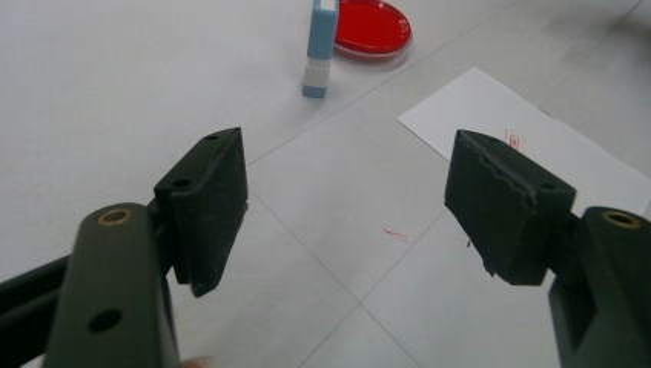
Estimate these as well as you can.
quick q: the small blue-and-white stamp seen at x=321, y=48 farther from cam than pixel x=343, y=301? Yes
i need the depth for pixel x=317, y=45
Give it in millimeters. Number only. 191
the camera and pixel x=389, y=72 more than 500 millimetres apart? No
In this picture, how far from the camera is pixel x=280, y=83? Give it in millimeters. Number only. 222
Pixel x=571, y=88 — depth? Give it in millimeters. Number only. 278
